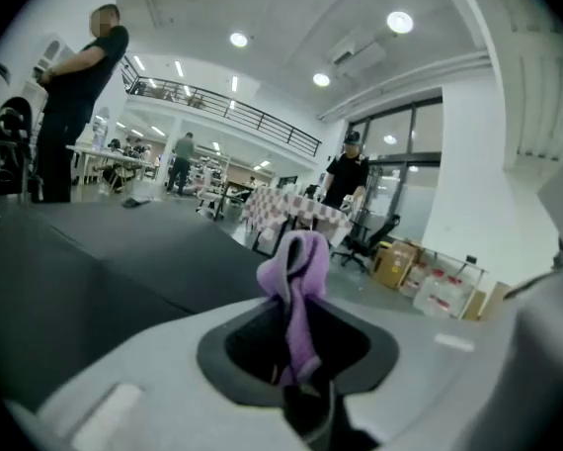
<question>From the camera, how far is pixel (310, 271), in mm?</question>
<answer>108 millimeters</answer>
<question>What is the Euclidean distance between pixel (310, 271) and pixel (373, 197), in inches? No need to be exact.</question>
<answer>172 inches</answer>
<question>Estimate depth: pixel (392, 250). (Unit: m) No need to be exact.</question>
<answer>2.20 meters</answer>
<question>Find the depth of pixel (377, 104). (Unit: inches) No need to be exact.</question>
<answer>125 inches</answer>
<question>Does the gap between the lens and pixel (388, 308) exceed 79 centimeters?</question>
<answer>yep</answer>
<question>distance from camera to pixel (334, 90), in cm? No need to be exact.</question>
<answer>412 centimeters</answer>
